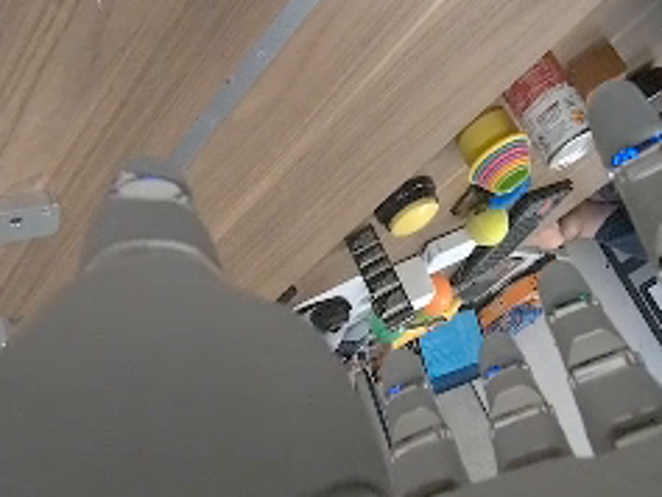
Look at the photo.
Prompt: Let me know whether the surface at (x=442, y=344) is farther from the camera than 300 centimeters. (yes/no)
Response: no

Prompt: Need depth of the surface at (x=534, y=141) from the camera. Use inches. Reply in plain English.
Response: Measured from the camera, the surface at (x=534, y=141) is 26.0 inches away.

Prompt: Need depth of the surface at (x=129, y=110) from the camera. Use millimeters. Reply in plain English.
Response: The surface at (x=129, y=110) is at a depth of 384 millimeters.

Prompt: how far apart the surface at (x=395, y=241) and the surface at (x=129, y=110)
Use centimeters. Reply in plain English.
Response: A string stretched from the surface at (x=395, y=241) to the surface at (x=129, y=110) would measure 58.7 centimeters.

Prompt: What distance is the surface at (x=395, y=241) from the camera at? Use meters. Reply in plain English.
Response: From the lens, the surface at (x=395, y=241) is about 0.926 meters away.

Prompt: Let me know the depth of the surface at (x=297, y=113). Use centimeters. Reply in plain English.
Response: From where the picture was taken, the surface at (x=297, y=113) is about 46.1 centimeters away.

